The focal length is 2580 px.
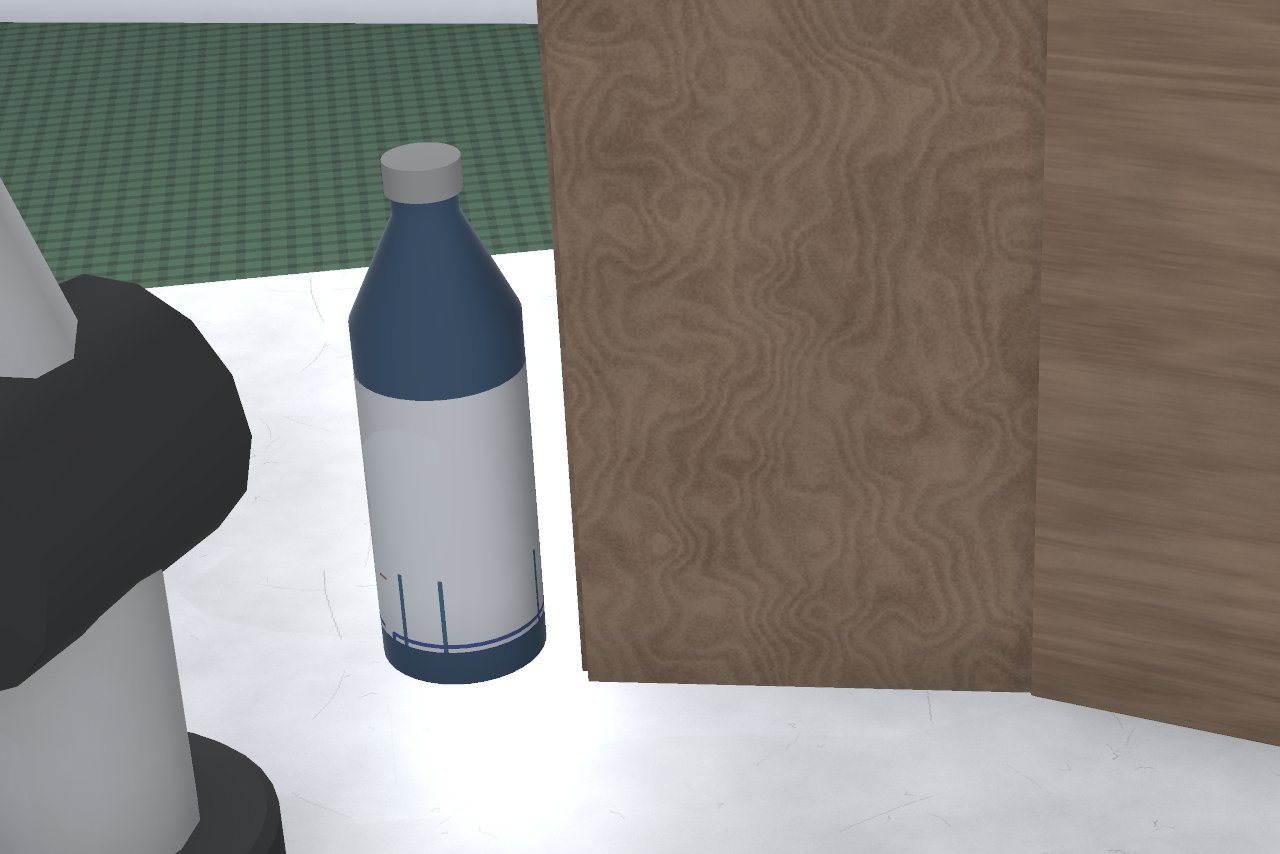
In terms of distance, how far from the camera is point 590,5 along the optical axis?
0.899 m

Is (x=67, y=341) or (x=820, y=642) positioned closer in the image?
(x=67, y=341)

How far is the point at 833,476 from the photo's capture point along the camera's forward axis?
0.973 metres

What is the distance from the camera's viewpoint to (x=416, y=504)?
3.265 feet

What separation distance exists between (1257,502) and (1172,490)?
0.031 m

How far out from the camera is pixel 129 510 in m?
0.804

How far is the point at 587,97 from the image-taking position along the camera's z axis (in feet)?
3.002

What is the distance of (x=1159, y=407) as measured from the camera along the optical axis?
921 millimetres

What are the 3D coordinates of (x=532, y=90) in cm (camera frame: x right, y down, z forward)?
(-15.5, -48.4, 370.5)

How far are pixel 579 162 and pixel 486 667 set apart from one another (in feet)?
0.723

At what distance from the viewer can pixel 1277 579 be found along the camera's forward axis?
3.052ft

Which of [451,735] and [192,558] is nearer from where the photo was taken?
[451,735]

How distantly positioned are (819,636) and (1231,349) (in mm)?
204

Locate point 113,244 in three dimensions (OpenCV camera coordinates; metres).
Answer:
(-0.667, -0.231, 3.261)

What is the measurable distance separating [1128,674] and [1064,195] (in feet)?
0.634

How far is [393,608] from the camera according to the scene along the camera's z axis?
1.028 m

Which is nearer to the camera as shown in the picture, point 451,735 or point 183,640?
point 451,735
